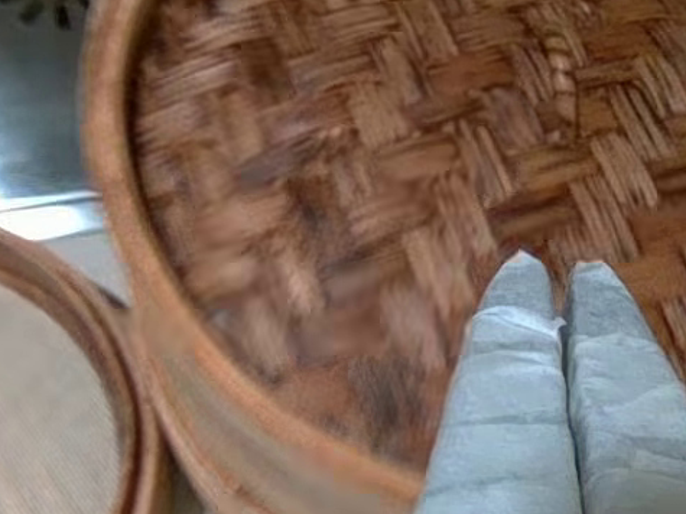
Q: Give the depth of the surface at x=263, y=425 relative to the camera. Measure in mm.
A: ~238 mm
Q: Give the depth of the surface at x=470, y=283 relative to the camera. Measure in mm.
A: ~260 mm
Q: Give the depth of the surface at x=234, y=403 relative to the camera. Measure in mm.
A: ~244 mm
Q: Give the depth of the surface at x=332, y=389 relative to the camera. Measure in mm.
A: ~252 mm
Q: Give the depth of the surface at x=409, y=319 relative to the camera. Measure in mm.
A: ~257 mm
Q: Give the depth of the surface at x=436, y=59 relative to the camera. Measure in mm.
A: ~288 mm
